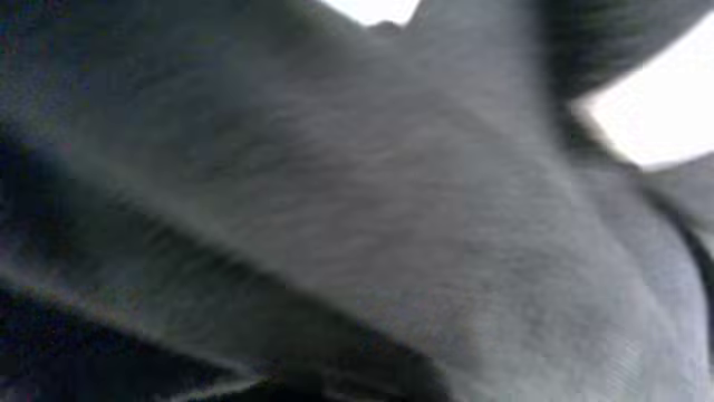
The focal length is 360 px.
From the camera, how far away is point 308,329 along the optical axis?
0.208 ft

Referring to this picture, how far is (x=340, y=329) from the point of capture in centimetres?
6.4

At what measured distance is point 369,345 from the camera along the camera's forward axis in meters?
0.064

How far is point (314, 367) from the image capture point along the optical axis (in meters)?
0.064

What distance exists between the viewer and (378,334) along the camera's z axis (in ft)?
0.213
